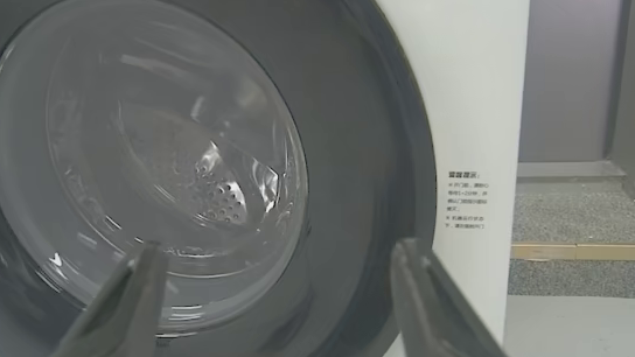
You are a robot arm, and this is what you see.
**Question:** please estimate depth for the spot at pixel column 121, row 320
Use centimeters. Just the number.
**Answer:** 8.9

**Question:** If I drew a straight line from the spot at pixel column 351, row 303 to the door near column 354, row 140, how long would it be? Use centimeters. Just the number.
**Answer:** 12.8

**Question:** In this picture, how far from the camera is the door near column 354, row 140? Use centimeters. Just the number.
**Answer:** 41.2

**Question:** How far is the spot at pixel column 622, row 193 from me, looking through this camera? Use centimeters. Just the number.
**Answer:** 132.1

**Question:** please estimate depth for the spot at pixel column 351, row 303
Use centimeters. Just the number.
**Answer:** 44.4

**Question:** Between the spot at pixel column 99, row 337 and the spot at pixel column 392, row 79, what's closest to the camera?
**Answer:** spot at pixel column 99, row 337

